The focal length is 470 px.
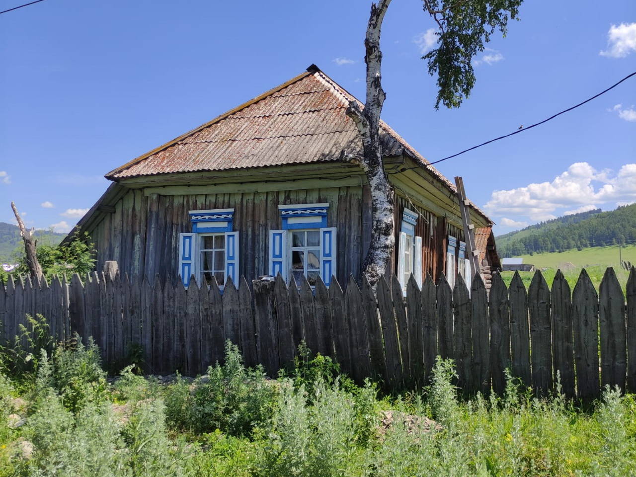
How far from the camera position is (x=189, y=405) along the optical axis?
175 inches

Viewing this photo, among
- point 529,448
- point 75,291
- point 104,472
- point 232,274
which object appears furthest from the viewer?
point 232,274

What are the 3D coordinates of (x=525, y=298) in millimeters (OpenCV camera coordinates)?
(2098, 609, 4719)

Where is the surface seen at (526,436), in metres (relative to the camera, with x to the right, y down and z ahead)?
(1.56, 1.48, 3.50)

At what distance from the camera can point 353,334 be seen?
536cm

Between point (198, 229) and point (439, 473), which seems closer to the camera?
point (439, 473)

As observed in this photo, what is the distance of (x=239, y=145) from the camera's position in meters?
9.09

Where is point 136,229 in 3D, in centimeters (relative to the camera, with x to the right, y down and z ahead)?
(-378, -18, 973)

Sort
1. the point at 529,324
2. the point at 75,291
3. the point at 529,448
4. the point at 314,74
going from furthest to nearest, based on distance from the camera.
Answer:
the point at 314,74
the point at 75,291
the point at 529,324
the point at 529,448

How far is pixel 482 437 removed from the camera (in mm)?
3084

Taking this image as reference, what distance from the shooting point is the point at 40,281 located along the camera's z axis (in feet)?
24.5

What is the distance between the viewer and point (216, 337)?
6.09m

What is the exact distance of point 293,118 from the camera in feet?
31.1

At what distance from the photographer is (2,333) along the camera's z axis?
770cm

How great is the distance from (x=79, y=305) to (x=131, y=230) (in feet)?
9.91

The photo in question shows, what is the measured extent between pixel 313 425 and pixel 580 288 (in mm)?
3003

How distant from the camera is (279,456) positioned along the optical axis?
9.88 ft

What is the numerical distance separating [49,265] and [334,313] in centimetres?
739

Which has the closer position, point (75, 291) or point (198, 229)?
point (75, 291)

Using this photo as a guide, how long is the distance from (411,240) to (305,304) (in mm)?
4626

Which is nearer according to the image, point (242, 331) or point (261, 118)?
point (242, 331)

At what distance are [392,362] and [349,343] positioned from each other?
1.74 feet

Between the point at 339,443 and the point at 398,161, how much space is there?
508cm
